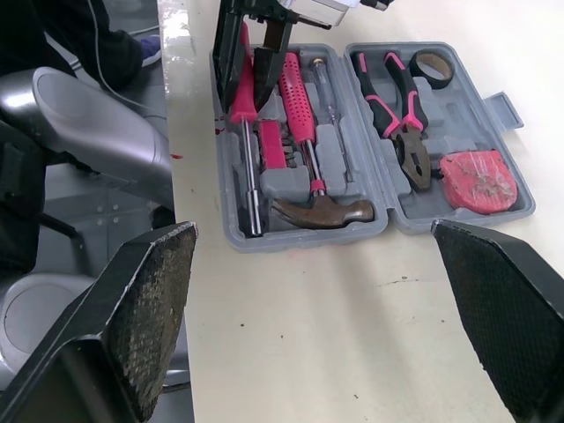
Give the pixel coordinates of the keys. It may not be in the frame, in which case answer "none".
none
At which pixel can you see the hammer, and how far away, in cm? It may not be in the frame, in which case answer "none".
322,212, 25.0 cm
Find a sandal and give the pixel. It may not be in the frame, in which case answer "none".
none
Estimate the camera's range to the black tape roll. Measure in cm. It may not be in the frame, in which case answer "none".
In this image, the depth of the black tape roll is roughly 32.8 cm.
